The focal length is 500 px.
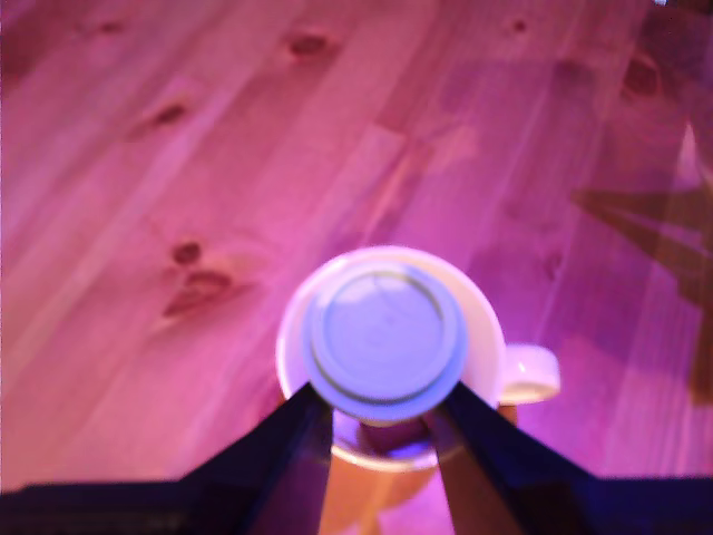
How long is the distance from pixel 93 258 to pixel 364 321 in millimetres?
243

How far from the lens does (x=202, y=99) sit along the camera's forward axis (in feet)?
1.111

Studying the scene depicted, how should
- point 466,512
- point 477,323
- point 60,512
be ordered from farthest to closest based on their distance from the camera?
point 477,323 → point 466,512 → point 60,512

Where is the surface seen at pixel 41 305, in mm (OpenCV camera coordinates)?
(-172, 19, 274)

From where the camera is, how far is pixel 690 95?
33.9cm

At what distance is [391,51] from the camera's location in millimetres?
358

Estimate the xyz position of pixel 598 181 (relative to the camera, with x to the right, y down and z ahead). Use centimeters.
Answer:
(14.6, -5.6, 30.9)

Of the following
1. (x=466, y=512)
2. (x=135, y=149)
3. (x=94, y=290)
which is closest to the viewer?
(x=466, y=512)

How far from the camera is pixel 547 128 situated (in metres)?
0.327

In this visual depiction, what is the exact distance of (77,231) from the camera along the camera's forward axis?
0.965 feet

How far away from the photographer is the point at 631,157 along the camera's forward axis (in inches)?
12.46

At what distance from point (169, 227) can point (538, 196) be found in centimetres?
22.0

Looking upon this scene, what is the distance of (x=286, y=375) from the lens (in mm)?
177

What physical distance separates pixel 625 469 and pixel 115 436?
0.244m

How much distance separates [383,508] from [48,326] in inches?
7.77

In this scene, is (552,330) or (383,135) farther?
(383,135)

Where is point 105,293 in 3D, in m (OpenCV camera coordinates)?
(-0.139, 0.012, 0.277)

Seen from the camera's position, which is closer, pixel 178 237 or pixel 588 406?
pixel 588 406

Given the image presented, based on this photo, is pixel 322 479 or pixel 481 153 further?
pixel 481 153

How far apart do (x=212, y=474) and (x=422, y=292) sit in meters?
0.050

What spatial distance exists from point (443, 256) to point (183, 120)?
19.2 centimetres

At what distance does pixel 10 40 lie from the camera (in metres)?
0.364

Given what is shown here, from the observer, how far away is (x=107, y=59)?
1.164 ft
